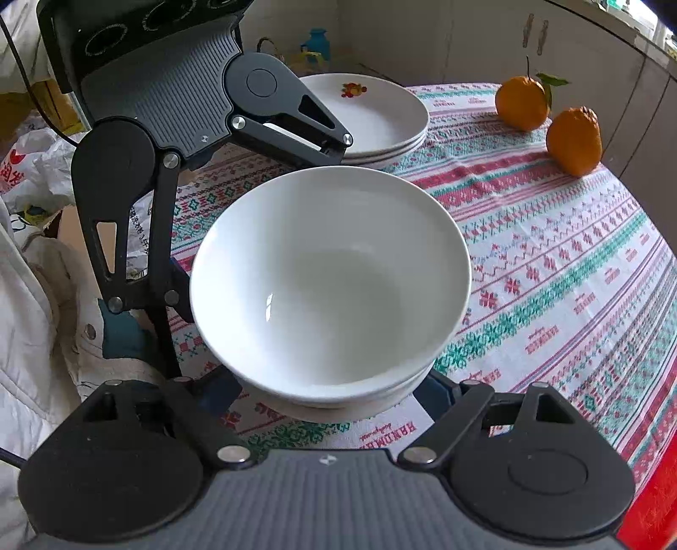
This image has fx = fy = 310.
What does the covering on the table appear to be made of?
It appears to be made of printed fabric.
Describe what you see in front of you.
A white bowl is held between two gripper mechanisms above a table with a patterned cloth in red, green and white. Behind it are stacked white plates and two orange fruits, one with a green leaf. Pale cabinets stand in the background, and bags and light-coloured fabric are on the left.
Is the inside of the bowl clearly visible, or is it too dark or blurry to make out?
It is clearly visible, being well lit and reasonably sharp with a small bright reflection.
Kindly provide the distance between point (176, 302) and point (544, 149). (in cm) No need to be exact. Return JSON.
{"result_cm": 46}
